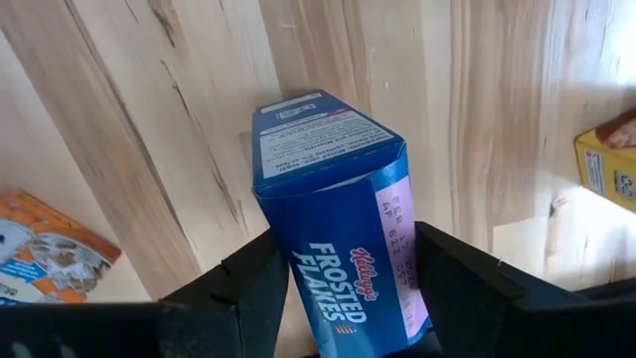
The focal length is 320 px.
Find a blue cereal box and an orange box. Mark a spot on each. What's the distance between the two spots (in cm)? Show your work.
Blue cereal box: pixel (332, 185), depth: about 8.0 cm
Orange box: pixel (56, 258), depth: about 18.4 cm
Offset across the image: about 16.3 cm
Depth offset = 18.4 - 8.0 = 10.4 cm
Total distance = sqrt(offset across the image^2 + depth offset^2) = sqrt(16.3^2 + 10.4^2) = 19.3 cm
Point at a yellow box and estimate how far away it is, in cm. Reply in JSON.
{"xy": [606, 145], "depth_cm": 20.4}
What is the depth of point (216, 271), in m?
0.07
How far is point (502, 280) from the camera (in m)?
0.06
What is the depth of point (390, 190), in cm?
8.4
